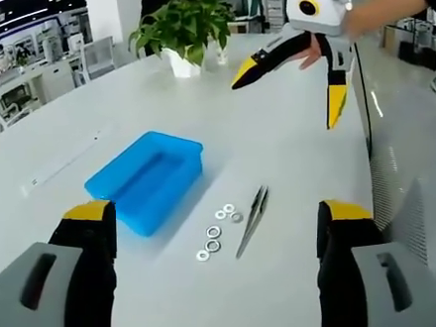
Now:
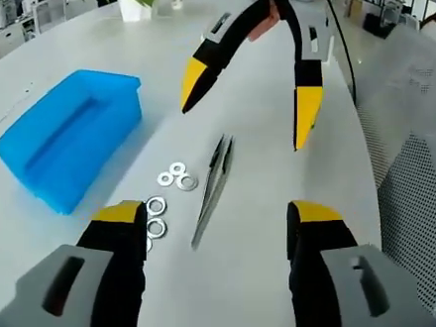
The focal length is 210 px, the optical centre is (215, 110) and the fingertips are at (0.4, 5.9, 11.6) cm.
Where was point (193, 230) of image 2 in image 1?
[237, 247]
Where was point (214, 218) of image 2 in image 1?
[252, 241]
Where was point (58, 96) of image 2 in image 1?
[135, 151]
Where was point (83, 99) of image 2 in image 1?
[154, 153]
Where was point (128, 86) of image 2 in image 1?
[193, 150]
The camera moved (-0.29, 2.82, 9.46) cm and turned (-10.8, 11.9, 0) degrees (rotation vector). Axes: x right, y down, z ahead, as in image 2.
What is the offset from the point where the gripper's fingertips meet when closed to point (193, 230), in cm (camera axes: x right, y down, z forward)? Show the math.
In image 1: (237, 247)
Lens distortion: too large to triangulate
Depth ≈ 14.5 cm
Right of the camera ≈ -1.7 cm
Down from the camera ≈ 9.5 cm
From the fingertips = (right, down, depth) − fingertips = (-1.7, 9.5, 14.5) − (0.4, 5.9, 11.6) = (-2.1, 3.6, 2.9) cm
Between the fingers? no
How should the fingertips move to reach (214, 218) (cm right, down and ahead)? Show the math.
In image 1: (252, 241)
Lens distortion: too large to triangulate
Depth ≈ 15.4 cm
Right of the camera ≈ -0.1 cm
Down from the camera ≈ 8.8 cm
From the fingertips = (right, down, depth) − fingertips = (-0.1, 8.8, 15.4) − (0.4, 5.9, 11.6) = (-0.5, 2.9, 3.8) cm
Between the fingers? no
